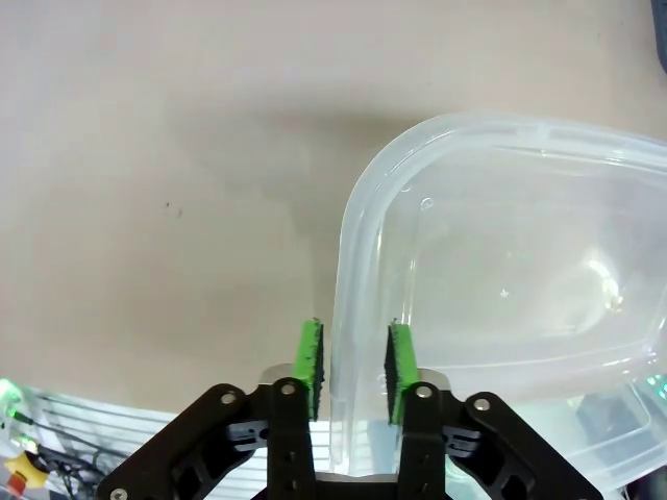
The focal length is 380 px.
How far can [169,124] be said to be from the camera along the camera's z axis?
17.1 centimetres

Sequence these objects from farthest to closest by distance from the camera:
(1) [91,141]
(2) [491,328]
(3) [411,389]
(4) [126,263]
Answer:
(2) [491,328] → (4) [126,263] → (1) [91,141] → (3) [411,389]

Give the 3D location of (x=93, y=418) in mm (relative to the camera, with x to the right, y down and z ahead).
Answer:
(-353, 239, 440)

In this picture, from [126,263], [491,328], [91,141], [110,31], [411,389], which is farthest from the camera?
[491,328]

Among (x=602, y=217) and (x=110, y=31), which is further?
(x=602, y=217)

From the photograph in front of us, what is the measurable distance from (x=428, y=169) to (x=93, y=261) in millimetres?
200

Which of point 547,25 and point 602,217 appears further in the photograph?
point 602,217

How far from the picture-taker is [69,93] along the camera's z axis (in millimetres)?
158

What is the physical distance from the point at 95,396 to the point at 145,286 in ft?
0.401

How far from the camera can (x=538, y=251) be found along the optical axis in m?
0.206

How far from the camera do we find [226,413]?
0.315 ft

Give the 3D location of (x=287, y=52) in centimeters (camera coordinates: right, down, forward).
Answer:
(-2.2, -9.7, 16.2)

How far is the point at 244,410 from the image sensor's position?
0.102 meters

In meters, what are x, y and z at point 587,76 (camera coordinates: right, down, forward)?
(0.148, -0.105, 0.167)

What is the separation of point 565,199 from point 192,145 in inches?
8.28

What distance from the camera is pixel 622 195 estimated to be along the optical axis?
194 mm

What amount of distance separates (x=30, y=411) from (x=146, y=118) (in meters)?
0.541

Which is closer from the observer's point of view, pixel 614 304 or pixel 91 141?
pixel 91 141

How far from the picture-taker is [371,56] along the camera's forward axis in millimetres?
164

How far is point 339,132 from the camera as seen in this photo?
0.585 feet

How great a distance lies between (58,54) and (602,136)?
0.317 metres

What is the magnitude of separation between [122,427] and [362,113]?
52.5 cm

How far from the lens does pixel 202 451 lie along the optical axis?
3.42 inches
